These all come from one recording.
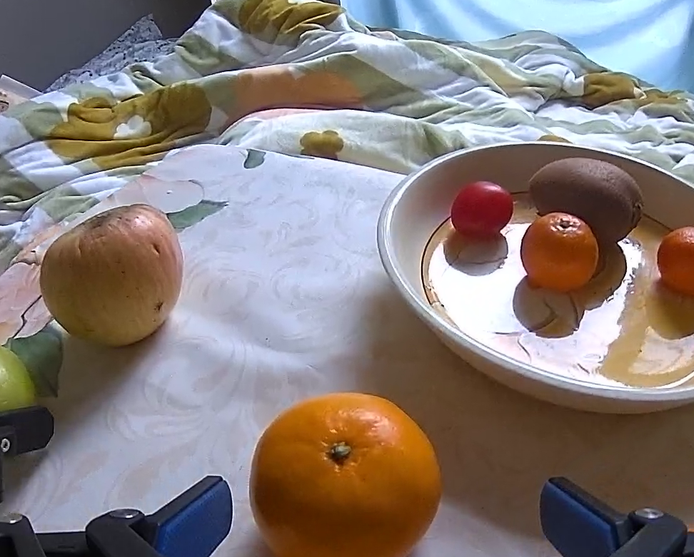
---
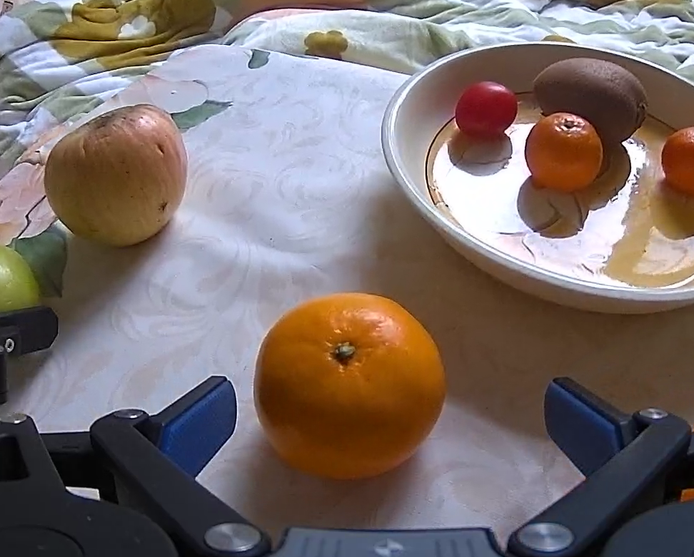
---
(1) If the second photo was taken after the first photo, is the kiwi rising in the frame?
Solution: Yes
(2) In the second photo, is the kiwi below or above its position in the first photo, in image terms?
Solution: Above
